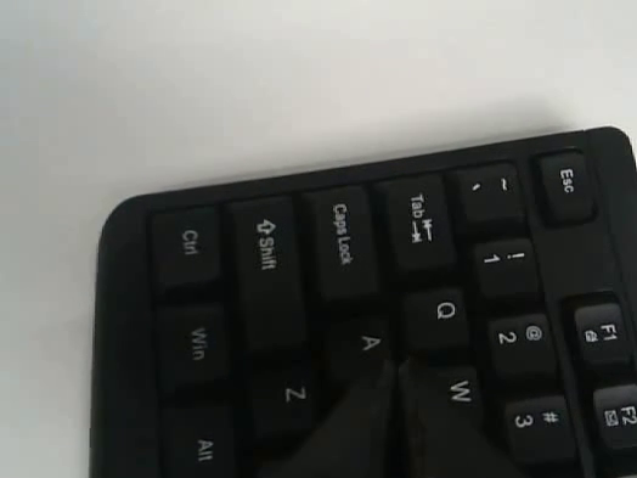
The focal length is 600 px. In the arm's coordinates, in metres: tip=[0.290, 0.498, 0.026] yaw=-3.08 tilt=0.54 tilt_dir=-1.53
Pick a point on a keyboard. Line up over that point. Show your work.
Keyboard: at (304, 262)
Going straight down, the gripper lands at: (390, 425)
Offset right in the image ≈ -0.022 m
Offset up in the image ≈ 0.038 m
Image right, in the arm's axes = (cos(yaw), sin(yaw)) = (cos(-3.08), sin(-3.08)) = (-0.998, -0.062)
Image up, in the arm's axes = (-sin(yaw), cos(yaw)) = (0.062, -0.998)
Move = offset right × image right + offset up × image up = -0.022 × (-0.998, -0.062) + 0.038 × (0.062, -0.998) = (0.024, -0.037) m
Target = tip + move = (0.290, 0.498) + (0.024, -0.037) = (0.314, 0.461) m
Distance to move = √(0.024² + (-0.037)²) = 0.044 m
Lined up to begin with (within 0.02 m)? 0.044 ≥ 0.02, so no
